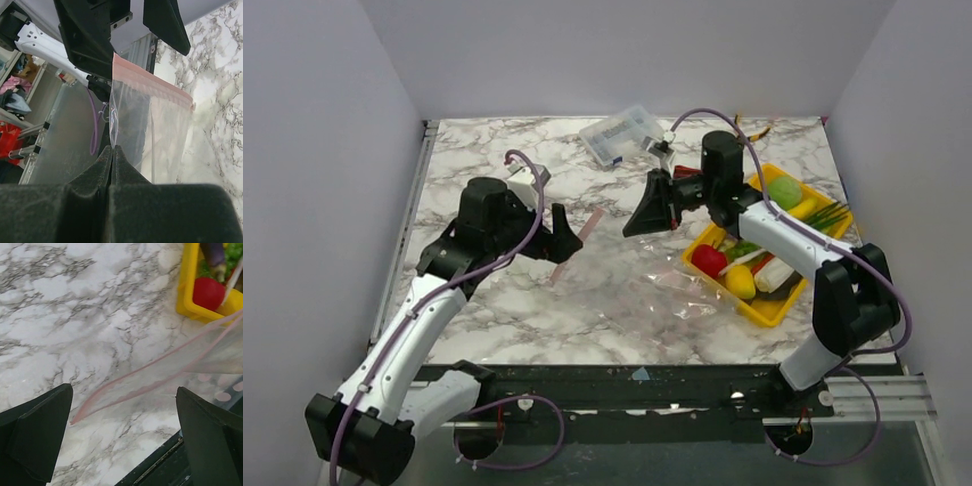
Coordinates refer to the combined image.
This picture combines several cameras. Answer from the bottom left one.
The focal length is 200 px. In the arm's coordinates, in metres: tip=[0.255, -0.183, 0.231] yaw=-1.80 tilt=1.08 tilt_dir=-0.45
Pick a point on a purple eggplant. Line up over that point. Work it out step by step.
Purple eggplant: at (213, 253)
Spot straight below the gripper: (80, 396)
Gap right in the image ≈ 0.247 m
Gap up in the image ≈ 0.293 m
Image right, in the arm's axes = (cos(yaw), sin(yaw)) = (cos(-1.80), sin(-1.80)) = (-0.227, -0.974)
Image up, in the arm's axes = (-sin(yaw), cos(yaw)) = (0.974, -0.227)
Move = gap right × image right + gap up × image up = 0.247 × (-0.227, -0.974) + 0.293 × (0.974, -0.227) = (0.229, -0.307) m
New position = tip + move = (0.255, -0.183) + (0.229, -0.307) = (0.484, -0.490) m
Distance to move = √(0.229² + (-0.307)²) = 0.383 m
Lined up before the move (within 0.02 m)? 0.383 ≥ 0.02, so no
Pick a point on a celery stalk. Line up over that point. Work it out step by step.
Celery stalk: at (237, 273)
Spot straight below the gripper: (80, 396)
Gap right in the image ≈ 0.318 m
Gap up in the image ≈ 0.267 m
Image right, in the arm's axes = (cos(yaw), sin(yaw)) = (cos(-1.80), sin(-1.80)) = (-0.227, -0.974)
Image up, in the arm's axes = (-sin(yaw), cos(yaw)) = (0.974, -0.227)
Move = gap right × image right + gap up × image up = 0.318 × (-0.227, -0.974) + 0.267 × (0.974, -0.227) = (0.188, -0.370) m
New position = tip + move = (0.255, -0.183) + (0.188, -0.370) = (0.443, -0.553) m
Distance to move = √(0.188² + (-0.370)²) = 0.415 m
Lined up before the move (within 0.02 m)? 0.415 ≥ 0.02, so no
